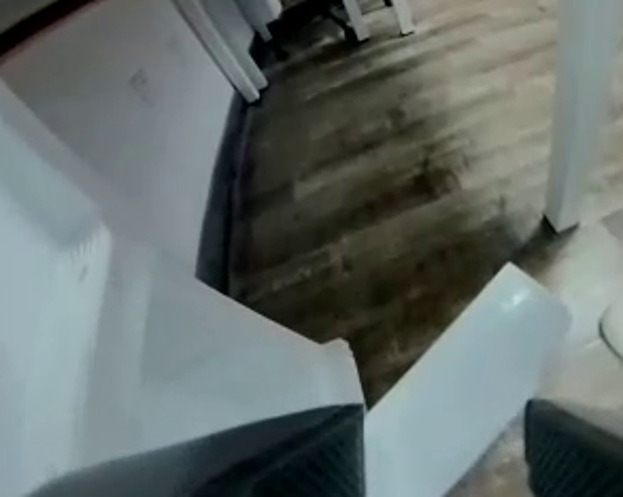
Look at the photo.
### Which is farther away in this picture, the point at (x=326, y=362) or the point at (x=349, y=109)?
the point at (x=349, y=109)

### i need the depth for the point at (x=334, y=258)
around 0.715 m

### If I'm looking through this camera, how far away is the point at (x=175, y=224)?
around 0.779 m

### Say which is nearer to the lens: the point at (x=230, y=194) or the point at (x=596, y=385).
the point at (x=596, y=385)

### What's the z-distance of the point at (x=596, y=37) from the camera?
around 0.194 m

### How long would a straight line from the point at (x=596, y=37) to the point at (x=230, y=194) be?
around 0.973 m

